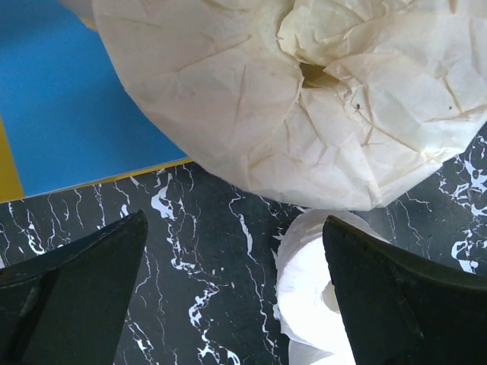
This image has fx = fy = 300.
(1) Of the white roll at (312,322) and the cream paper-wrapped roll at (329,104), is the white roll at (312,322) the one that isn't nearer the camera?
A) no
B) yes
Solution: B
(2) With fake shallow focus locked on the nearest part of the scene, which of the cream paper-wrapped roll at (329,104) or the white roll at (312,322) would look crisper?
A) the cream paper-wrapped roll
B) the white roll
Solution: A
